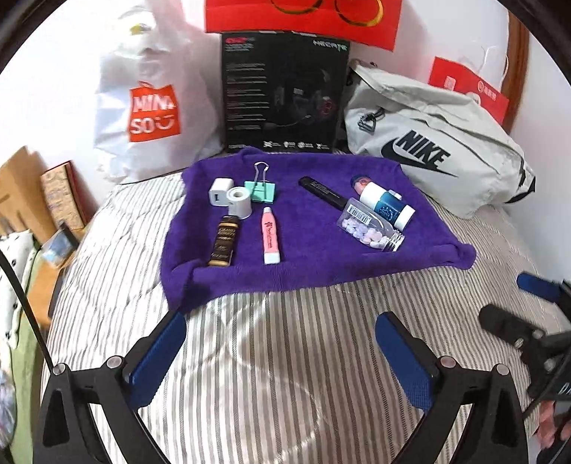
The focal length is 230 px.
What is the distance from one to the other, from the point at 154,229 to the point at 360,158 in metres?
0.339

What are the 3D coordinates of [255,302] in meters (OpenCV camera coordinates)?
(-0.030, 0.069, 0.215)

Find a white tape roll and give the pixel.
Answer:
[240,202]

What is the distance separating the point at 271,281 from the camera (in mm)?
209

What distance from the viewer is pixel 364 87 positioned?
12.54 inches

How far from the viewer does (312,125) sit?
15.21 inches

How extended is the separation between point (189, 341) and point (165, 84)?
1.006ft

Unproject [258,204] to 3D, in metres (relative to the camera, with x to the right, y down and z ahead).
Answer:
(-0.036, -0.037, 0.305)

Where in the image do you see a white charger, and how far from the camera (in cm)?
(219, 191), 28.4 cm

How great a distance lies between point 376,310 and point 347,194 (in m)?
0.181

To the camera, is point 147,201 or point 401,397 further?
point 147,201

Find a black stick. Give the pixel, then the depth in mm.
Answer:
[322, 190], 317 mm

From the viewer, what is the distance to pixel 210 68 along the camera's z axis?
0.299 m

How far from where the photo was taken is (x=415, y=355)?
68mm

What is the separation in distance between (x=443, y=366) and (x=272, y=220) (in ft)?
0.760

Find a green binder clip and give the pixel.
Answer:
[261, 188]

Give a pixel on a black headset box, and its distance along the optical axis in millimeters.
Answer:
(284,97), 343 millimeters

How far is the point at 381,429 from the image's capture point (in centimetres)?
12.7

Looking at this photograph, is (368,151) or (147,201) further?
(368,151)

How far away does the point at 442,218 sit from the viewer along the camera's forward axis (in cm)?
32.9

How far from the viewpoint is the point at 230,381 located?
0.521 ft

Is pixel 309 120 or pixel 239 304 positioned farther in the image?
pixel 309 120

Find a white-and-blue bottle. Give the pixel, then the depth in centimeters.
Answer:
[387, 205], 28.0 centimeters
